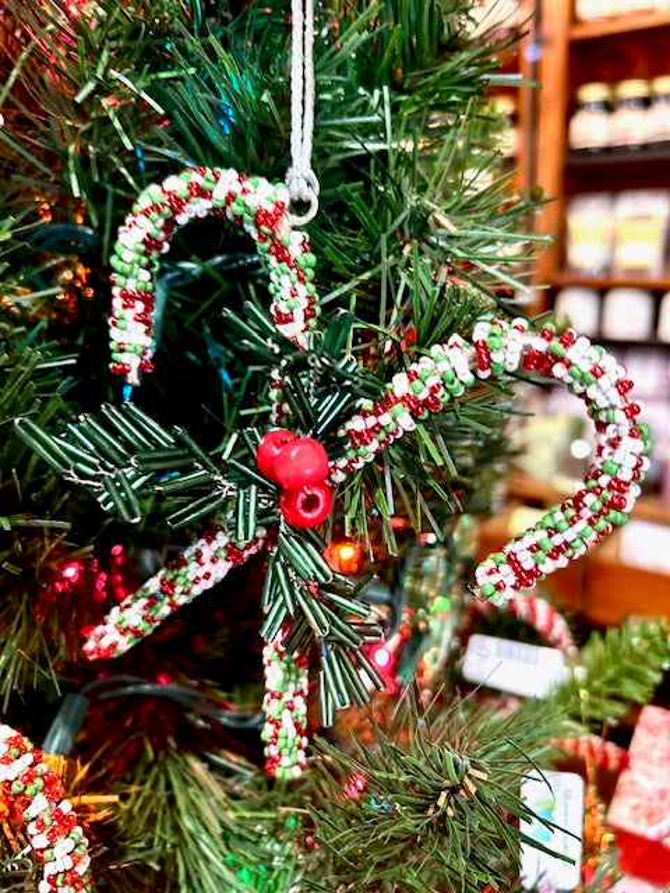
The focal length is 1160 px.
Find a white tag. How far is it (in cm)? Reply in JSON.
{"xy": [560, 839], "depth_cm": 29.8}
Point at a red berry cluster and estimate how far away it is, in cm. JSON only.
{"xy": [298, 476], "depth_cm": 24.2}
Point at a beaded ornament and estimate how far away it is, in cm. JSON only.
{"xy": [370, 415], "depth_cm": 26.0}
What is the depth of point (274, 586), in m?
0.25
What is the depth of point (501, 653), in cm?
37.5
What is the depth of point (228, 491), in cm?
24.9
